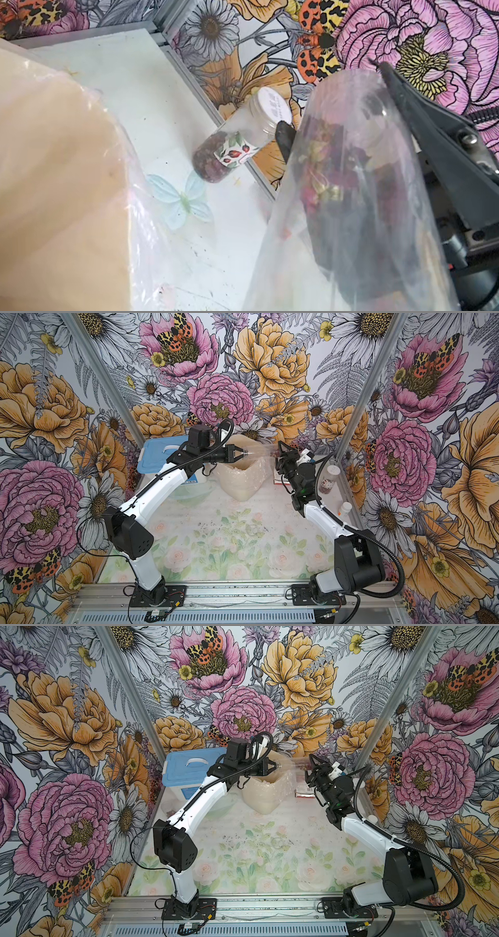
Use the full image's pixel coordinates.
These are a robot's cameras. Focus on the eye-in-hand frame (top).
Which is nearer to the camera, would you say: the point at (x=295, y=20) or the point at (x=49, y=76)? The point at (x=49, y=76).
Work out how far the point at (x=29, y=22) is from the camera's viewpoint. 20.4 in.
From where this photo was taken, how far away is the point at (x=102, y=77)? 22.9 in.
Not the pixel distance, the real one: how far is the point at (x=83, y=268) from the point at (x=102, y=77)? 17.9 in.
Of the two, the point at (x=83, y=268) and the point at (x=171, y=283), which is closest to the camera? The point at (x=83, y=268).
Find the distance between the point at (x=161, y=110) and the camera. 24.8 in.
